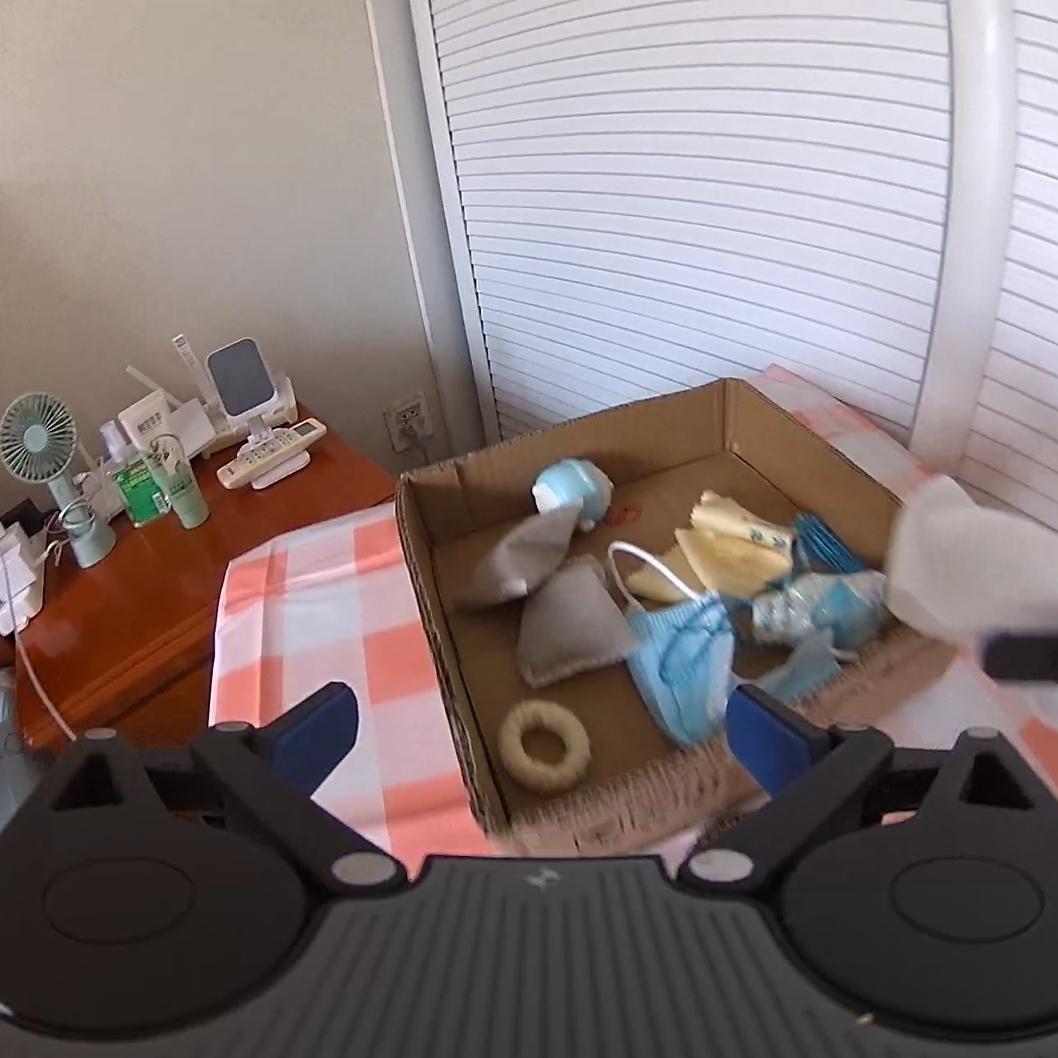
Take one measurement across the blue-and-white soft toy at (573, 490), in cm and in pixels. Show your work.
Real size: about 4.7 cm
Opposite edges: (539, 475), (608, 505)
Size in the image = sqrt((608 - 539)^2 + (505 - 475)^2) = 75 px
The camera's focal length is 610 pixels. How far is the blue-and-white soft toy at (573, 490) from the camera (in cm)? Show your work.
Distance = focal length * real size / size in the image = 610 * 4.7 / 75 = 38.2 cm
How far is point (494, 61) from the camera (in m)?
0.601
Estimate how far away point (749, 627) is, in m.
0.299
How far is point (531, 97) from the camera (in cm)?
60.1
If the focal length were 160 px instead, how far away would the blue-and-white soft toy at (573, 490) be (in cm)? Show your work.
Distance = focal length * real size / size in the image = 160 * 4.7 / 75 = 10.0 cm
